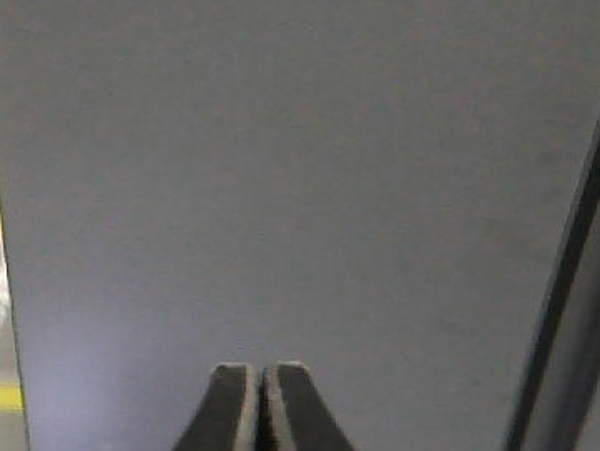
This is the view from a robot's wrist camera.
Checking: how far is the flat grey-blue door at (298, 143) from the surface at (534, 107)?
Approximately 15.2 centimeters.
Distance of the surface at (580, 227) relative to the surface at (531, 152)?
Approximately 8.4 centimeters.
does the camera sit more than 130 centimeters from the flat grey-blue door at (298, 143)
Write 1 for yes and 0 for no.
0
Please identify which of the surface at (482, 27) and the surface at (580, 227) is nearest the camera.
The surface at (482, 27).
Can you tell how far the surface at (379, 218) is from the camera?
Approximately 56.6 centimeters.
Work out how far the surface at (531, 152) is from the camera's viewpoint.
Approximately 55.0 centimeters.
